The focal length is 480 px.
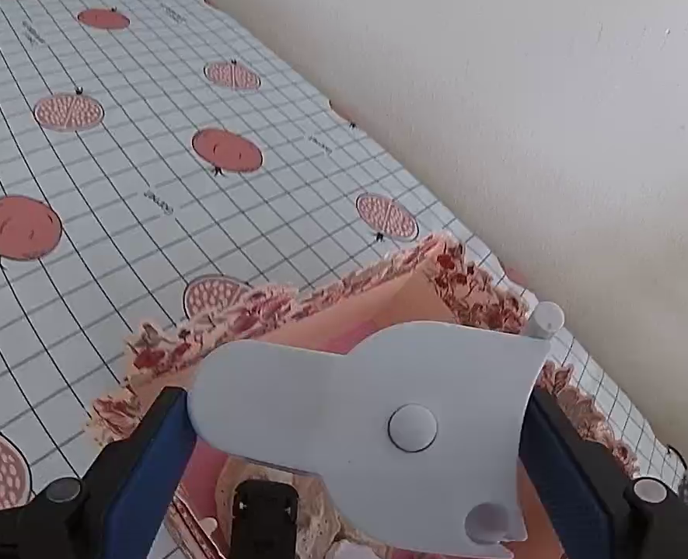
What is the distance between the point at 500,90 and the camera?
487 mm

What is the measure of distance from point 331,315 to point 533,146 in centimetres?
33.6

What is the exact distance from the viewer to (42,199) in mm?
327

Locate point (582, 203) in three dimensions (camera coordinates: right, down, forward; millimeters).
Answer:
(270, -85, 490)

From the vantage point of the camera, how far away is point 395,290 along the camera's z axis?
0.34 meters

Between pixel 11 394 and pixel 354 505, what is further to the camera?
pixel 11 394

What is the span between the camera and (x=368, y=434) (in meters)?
0.10

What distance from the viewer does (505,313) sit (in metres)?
0.30

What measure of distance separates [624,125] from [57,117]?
57.4cm

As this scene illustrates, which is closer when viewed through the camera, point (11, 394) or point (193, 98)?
point (11, 394)

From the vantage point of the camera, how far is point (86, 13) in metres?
0.50

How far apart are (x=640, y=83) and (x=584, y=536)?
1.595ft

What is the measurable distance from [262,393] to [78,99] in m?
0.44

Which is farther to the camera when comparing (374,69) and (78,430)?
(374,69)

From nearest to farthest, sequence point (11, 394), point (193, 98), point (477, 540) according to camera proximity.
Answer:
point (477, 540) < point (11, 394) < point (193, 98)

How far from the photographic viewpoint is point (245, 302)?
0.21 metres

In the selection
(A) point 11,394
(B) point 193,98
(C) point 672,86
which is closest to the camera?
(A) point 11,394

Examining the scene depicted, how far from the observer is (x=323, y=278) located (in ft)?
1.36

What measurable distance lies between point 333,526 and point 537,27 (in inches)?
19.48

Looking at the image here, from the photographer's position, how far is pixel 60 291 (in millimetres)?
295

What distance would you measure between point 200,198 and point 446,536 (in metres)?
0.37

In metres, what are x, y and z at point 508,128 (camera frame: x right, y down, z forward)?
(0.186, -0.170, 0.503)

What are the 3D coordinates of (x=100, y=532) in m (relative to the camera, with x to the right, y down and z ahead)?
(-0.040, 0.041, 0.063)
